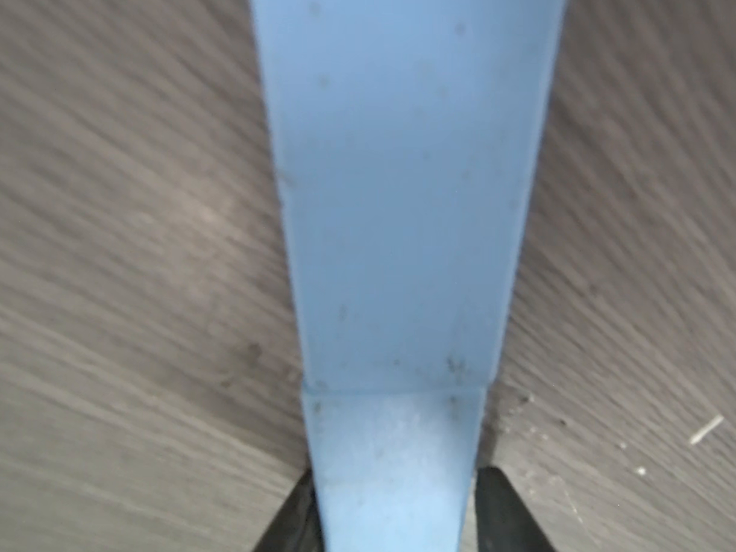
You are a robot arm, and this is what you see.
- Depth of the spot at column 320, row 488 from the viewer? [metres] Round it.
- 0.07 metres
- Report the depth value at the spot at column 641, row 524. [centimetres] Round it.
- 11 centimetres
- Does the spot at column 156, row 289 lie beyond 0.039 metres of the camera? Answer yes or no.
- yes
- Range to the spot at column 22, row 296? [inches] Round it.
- 3 inches
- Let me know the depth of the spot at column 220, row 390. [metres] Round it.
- 0.08 metres
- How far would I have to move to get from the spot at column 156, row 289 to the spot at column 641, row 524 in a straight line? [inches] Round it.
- 5 inches
